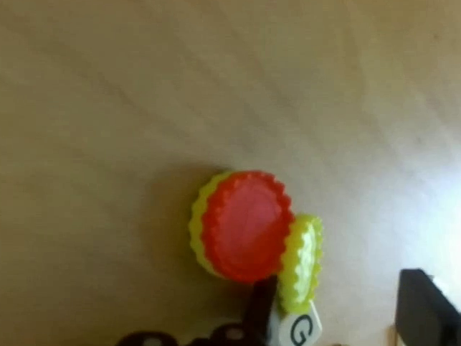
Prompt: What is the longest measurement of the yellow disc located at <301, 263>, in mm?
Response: 30 millimeters.

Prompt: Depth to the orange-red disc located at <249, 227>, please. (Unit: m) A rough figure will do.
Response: 0.14 meters.

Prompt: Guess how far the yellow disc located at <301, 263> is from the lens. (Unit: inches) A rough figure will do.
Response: 6 inches.

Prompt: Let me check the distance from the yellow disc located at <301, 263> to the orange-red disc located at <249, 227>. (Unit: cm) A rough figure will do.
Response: 2 centimeters.

